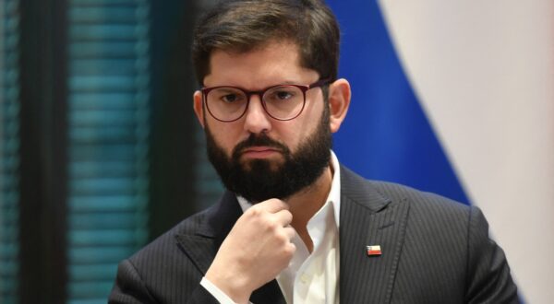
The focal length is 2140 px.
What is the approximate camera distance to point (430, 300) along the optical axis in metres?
5.09

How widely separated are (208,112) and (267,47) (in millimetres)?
242

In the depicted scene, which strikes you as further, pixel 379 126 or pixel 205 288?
pixel 379 126

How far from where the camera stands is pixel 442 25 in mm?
6082

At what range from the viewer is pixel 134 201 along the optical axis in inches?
334

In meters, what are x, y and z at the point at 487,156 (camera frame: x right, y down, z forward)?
(0.60, 0.01, 6.05)

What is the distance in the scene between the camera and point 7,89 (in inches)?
329

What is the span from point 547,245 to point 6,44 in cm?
305

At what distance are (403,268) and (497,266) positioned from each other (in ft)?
0.74

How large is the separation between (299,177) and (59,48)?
342cm

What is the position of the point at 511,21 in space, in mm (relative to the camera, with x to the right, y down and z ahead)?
(661, -368, 6008)

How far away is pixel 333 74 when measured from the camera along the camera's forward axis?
537 cm

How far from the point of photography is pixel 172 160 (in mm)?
8305

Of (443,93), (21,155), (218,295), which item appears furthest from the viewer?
(21,155)

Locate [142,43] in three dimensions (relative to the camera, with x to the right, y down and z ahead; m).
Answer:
(-0.53, -0.43, 8.45)

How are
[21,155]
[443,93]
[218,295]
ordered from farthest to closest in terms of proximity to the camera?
[21,155] → [443,93] → [218,295]

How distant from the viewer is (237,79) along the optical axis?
5020mm

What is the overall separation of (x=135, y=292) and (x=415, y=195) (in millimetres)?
778

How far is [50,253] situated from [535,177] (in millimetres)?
2882

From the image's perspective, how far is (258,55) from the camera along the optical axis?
16.5 ft

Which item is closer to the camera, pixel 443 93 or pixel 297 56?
pixel 297 56

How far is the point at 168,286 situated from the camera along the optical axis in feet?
17.1
